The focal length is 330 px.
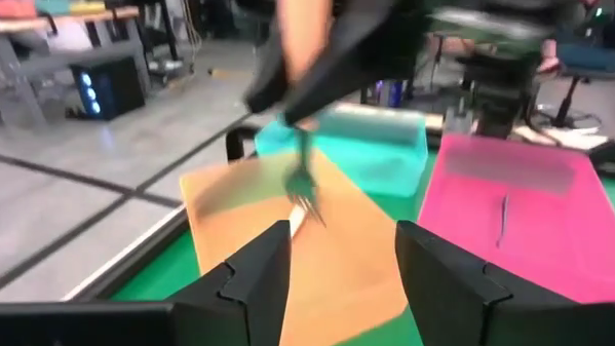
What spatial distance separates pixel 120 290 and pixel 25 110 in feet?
10.725

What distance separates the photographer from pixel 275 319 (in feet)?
0.271

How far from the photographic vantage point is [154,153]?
2.450 m

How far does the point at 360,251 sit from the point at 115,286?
265 mm

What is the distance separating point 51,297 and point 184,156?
4.008ft

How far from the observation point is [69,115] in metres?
3.055

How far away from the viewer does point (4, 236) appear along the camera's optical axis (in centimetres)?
169.0

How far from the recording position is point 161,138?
2.674 meters

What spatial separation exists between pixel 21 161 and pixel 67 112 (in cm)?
87.1

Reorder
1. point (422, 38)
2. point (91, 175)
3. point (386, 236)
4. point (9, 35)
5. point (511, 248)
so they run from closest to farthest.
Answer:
point (422, 38)
point (386, 236)
point (511, 248)
point (91, 175)
point (9, 35)

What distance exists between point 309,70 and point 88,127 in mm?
3303

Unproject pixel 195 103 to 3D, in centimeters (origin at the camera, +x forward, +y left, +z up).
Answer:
(334.6, 111.8, 69.7)

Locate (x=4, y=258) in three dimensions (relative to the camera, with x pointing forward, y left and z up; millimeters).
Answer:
(1557, 1414, -398)

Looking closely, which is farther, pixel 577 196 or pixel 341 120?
pixel 341 120

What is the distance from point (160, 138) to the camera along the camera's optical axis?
8.772 ft

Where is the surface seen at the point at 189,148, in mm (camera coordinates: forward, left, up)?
(2513, 886, 185)

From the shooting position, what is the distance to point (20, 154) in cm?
243.9

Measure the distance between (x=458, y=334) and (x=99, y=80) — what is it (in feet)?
10.987

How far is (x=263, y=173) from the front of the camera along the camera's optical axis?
0.460 metres

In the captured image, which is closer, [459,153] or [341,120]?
[459,153]

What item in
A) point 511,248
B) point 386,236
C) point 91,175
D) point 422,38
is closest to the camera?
point 422,38

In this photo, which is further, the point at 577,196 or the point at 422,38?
the point at 577,196

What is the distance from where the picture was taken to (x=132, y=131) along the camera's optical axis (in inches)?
109.11
